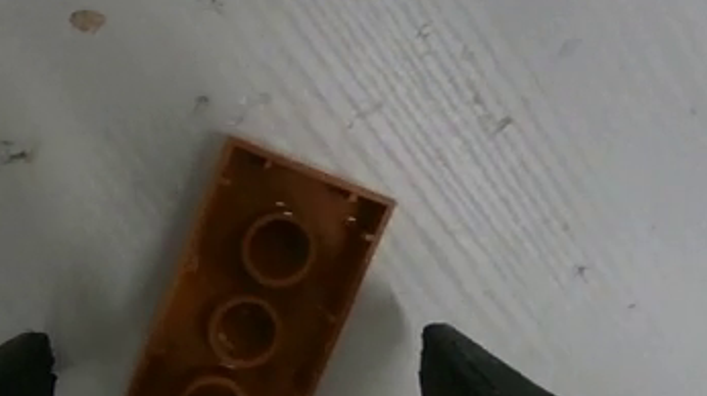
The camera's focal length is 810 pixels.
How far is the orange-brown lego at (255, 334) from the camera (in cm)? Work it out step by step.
Physical span ≈ 3.2 cm
Edges: (165, 298), (325, 362)
Span in the image = sqrt((325 - 165)^2 + (362 - 298)^2) = 172 px
Distance = focal length * physical span / span in the image = 810 * 3.2 / 172 = 15.1 cm
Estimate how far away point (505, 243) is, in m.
0.16
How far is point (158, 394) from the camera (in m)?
0.15
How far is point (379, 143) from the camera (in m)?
0.15
